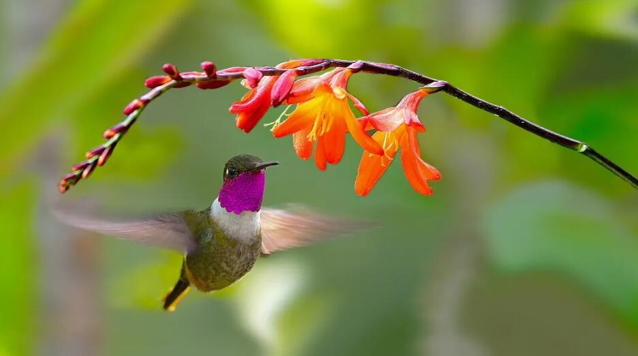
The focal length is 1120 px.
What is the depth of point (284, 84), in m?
0.32
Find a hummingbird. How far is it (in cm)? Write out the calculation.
Position in the image: (221, 230)
Edges: (64, 221), (354, 224)
Size in pixels = sqrt((354 - 64)**2 + (224 - 221)**2) = 290 px
Real size ~ 10.6 cm
Distance = focal length * real size / size in pixels = 1120 * 10.6 / 290 = 40.9 cm
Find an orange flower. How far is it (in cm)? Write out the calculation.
Position in the image: (324, 119)
Edges: (312, 76), (337, 162)
Size in pixels = sqrt((337 - 312)**2 + (162 - 76)**2) = 90 px
Real size ~ 2.7 cm
Distance = focal length * real size / size in pixels = 1120 * 2.7 / 90 = 33.6 cm
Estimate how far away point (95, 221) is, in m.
0.36
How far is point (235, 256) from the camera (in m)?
0.40
